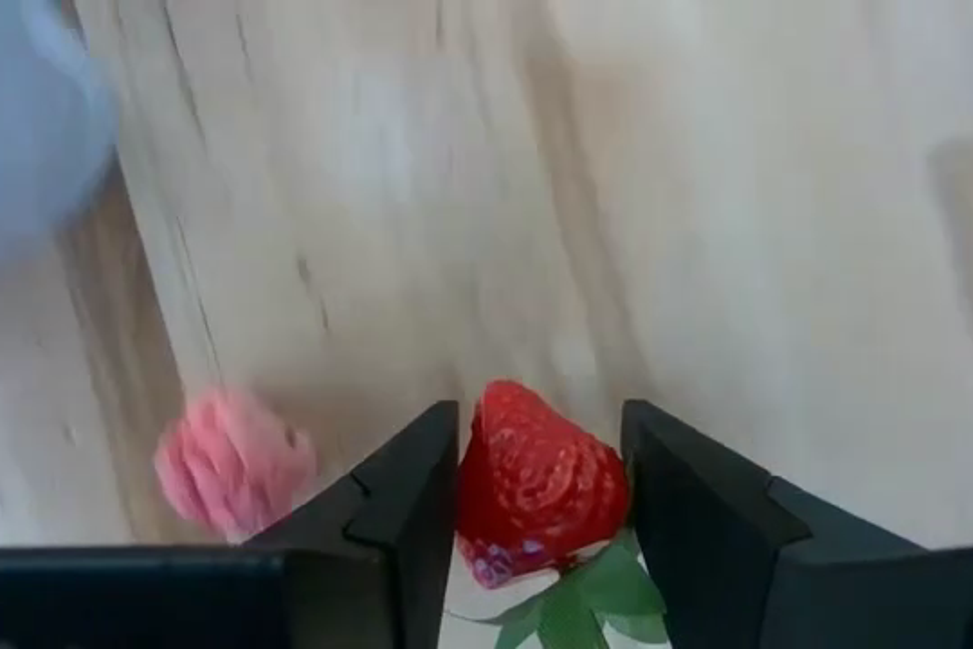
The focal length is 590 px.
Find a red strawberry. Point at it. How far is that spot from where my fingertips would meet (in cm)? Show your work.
Where the fingertips would meet: at (552, 432), depth ≈ 11.0 cm
Red strawberry: at (543, 489), depth ≈ 9.0 cm
Forward = object depth - fingertip depth = 9.0 - 11.0 = -2.0 cm
Right of the fingertips ≈ -0.3 cm
Down from the fingertips ≈ 0.5 cm
Distance = sqrt(forward^2 + right^2 + down^2) = sqrt((-2.0)^2 + (-0.3)^2 + 0.5^2) = 2.1 cm
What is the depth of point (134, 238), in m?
0.12
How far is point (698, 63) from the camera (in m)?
0.13
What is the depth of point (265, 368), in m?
0.12
